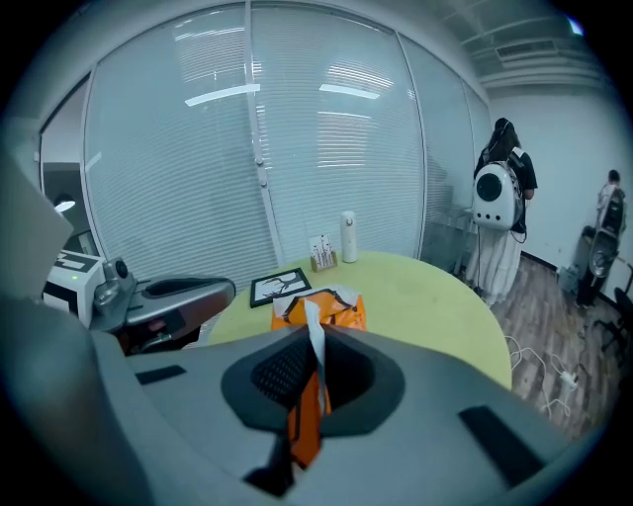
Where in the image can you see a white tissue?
[315,337]

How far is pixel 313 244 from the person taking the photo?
554 millimetres

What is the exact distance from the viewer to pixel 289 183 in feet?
2.105

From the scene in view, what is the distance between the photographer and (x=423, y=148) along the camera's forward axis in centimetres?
75.6

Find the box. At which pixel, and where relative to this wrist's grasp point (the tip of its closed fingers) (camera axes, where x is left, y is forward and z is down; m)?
[336, 309], offset (-0.022, 0.000, -0.010)

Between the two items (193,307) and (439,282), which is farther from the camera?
(439,282)

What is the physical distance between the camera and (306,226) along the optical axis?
74.2 centimetres

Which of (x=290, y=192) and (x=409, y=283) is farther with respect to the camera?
(x=290, y=192)

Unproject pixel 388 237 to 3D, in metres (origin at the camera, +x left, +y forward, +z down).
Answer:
(-0.465, 0.922, -0.092)

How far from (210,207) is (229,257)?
0.254 m

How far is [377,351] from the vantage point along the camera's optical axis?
0.066m

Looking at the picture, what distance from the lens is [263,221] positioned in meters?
0.665

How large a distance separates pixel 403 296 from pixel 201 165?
0.893 metres

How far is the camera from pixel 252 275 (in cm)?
73.7

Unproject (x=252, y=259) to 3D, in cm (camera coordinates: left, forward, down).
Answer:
(32.1, 70.9, 3.9)

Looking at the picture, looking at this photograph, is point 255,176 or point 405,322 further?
point 255,176

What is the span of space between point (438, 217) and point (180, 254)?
1.750m

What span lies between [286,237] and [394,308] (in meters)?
0.564

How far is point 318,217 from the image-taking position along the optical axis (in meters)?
0.744
